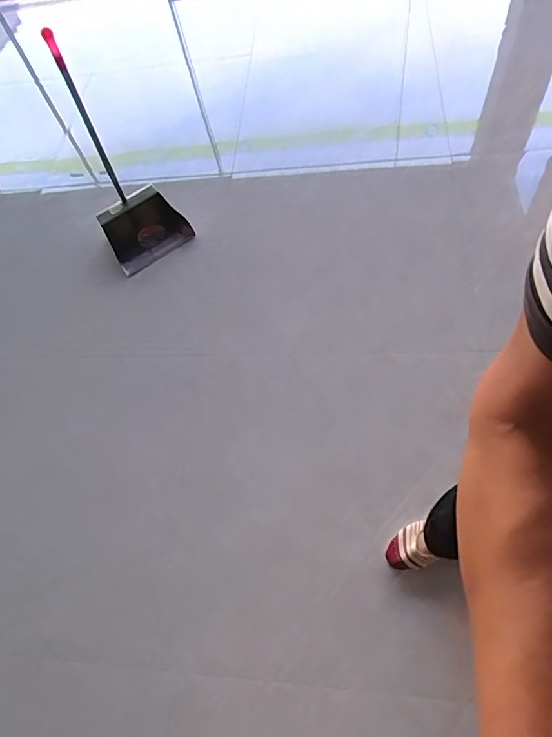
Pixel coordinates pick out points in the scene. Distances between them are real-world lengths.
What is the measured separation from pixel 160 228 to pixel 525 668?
1.732 m

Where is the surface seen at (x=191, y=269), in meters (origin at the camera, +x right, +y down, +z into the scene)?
(-0.291, -0.340, 1.602)

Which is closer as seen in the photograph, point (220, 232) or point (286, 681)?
point (286, 681)

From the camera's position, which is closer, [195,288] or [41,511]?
[41,511]

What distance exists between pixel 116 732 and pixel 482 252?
164.3 centimetres

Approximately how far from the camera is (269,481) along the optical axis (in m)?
1.233

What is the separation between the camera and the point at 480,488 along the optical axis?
0.284m

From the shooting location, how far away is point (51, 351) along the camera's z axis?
139.6 cm

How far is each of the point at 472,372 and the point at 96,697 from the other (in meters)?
1.190

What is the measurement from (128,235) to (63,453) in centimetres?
82.2

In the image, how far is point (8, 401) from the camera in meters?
1.341

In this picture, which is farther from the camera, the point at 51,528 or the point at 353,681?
the point at 51,528

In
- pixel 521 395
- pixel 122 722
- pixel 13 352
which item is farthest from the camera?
pixel 13 352

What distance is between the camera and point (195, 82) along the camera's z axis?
244.9cm

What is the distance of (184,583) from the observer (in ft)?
3.559

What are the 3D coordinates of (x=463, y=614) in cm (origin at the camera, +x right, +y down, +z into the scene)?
(40.5, 52.9, 100.7)

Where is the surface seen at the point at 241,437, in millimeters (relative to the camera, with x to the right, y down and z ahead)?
(-98, 194, 1320)

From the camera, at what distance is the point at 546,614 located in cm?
23.9

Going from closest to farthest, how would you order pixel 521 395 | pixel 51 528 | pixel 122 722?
1. pixel 521 395
2. pixel 122 722
3. pixel 51 528

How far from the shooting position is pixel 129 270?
5.171 ft

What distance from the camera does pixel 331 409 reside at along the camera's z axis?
1.330 meters

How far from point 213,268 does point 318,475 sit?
0.811m

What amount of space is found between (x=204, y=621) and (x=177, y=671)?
10.7cm
